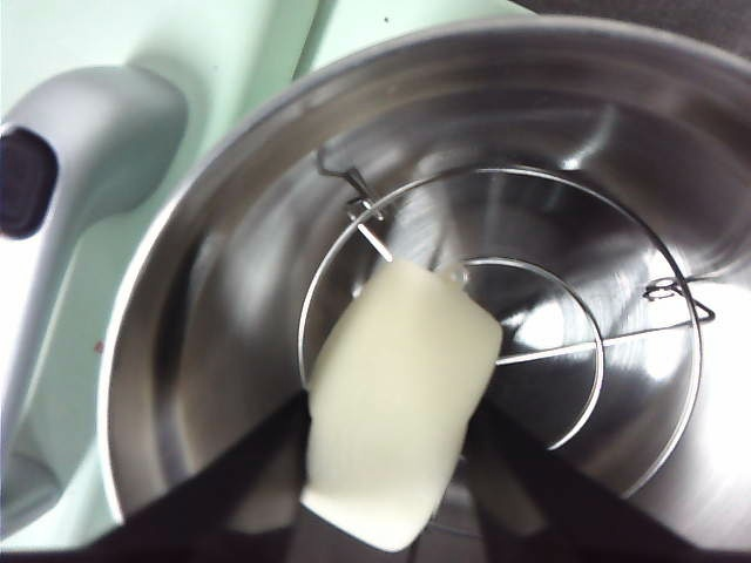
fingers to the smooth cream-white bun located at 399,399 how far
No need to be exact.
21 mm

